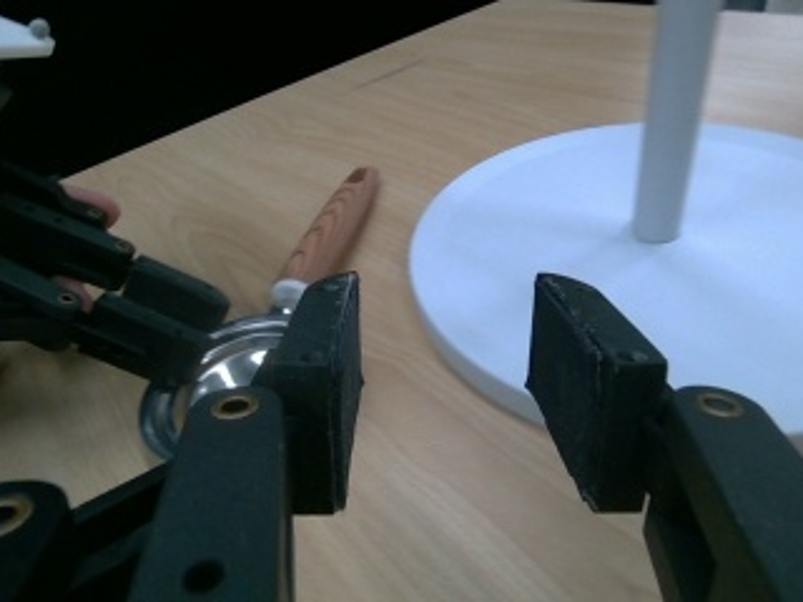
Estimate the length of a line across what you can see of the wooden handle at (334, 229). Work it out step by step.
True span: about 2.0 cm
Opposite edges: (317, 218), (353, 241)
Apparent span = sqrt((353 - 317)^2 + (241 - 218)^2) = 43 px
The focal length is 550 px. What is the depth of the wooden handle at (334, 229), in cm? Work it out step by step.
Distance from the camera = focal length * true span / apparent span = 550 * 2.0 / 43 = 25.6 cm
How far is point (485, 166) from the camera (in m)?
0.293
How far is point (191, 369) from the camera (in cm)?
19.4
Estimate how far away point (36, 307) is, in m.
0.169
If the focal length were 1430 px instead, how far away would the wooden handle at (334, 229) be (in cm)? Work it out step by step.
Distance from the camera = focal length * true span / apparent span = 1430 * 2.0 / 43 = 66.5 cm
